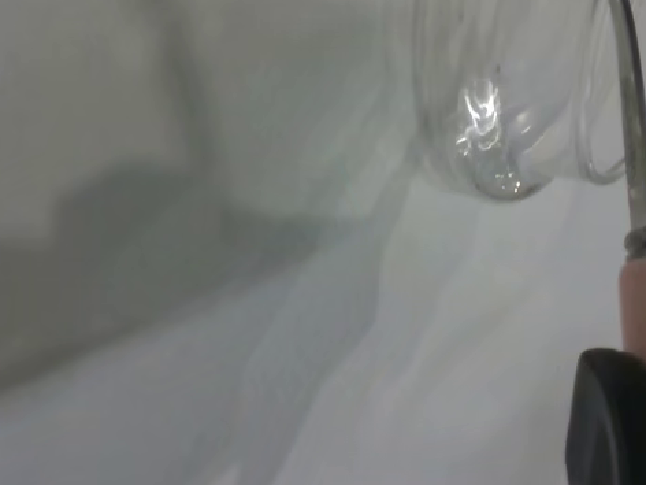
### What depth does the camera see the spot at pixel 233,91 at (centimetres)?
Its depth is about 12.6 centimetres.

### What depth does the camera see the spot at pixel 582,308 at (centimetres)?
Its depth is about 30.1 centimetres.

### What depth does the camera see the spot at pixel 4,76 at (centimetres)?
Its depth is about 9.6 centimetres.

